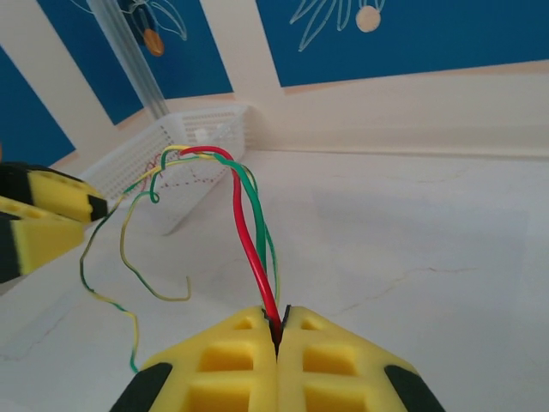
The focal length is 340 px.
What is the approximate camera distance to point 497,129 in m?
0.491

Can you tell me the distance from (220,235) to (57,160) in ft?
1.442

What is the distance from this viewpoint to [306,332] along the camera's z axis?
0.251 ft

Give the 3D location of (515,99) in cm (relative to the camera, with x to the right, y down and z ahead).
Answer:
(33.1, -14.5, 45.5)

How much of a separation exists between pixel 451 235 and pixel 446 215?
0.121 feet

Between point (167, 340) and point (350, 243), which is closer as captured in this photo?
point (167, 340)

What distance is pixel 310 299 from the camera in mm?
392

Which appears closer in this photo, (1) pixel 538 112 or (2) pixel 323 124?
(1) pixel 538 112

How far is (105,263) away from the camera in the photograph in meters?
0.583

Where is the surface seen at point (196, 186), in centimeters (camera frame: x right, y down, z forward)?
(-14.0, -3.5, 61.5)

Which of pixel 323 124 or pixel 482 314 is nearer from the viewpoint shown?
pixel 482 314

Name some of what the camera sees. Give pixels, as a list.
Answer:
- cables (246,230)

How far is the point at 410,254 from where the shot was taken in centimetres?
40.1

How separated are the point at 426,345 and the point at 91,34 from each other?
2.830ft

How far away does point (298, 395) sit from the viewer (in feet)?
0.183

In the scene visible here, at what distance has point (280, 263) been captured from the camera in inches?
17.90

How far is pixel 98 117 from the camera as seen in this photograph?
776 mm

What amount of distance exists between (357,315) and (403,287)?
0.061 meters
